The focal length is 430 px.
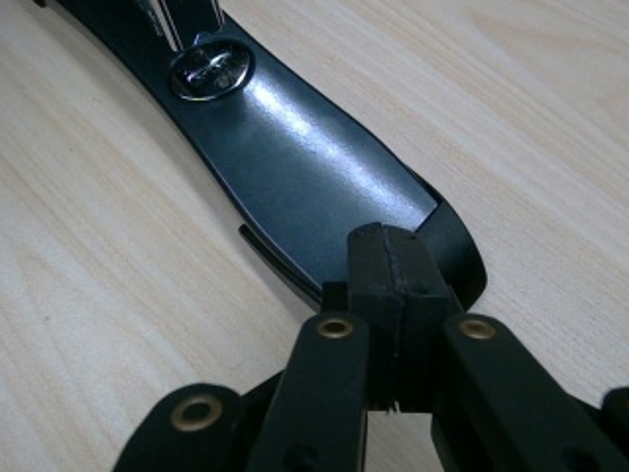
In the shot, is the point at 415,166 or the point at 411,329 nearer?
the point at 411,329

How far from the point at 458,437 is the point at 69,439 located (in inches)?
4.04

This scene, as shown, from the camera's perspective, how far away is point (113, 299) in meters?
0.129

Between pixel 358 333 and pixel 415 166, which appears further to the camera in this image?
pixel 415 166

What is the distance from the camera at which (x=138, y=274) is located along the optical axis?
0.131 metres

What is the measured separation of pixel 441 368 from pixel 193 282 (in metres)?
0.083

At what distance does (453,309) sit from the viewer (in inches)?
2.94

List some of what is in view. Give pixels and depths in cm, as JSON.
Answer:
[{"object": "silver rivet", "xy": [209, 67], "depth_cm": 13.9}]

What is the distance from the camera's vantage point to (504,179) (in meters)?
0.139

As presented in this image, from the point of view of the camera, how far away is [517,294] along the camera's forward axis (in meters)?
0.124

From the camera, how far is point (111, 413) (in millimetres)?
117

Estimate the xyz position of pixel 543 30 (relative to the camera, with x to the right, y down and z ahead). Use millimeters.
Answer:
(91, -82, 162)

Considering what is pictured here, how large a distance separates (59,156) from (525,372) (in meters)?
0.153

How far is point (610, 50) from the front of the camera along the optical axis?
15.7 centimetres

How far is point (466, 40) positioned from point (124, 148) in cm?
13.2

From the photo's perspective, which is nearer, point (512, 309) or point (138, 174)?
point (512, 309)

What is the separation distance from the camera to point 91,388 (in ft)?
0.394

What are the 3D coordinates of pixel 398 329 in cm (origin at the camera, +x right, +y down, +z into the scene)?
(1.5, 1.6, 7.4)
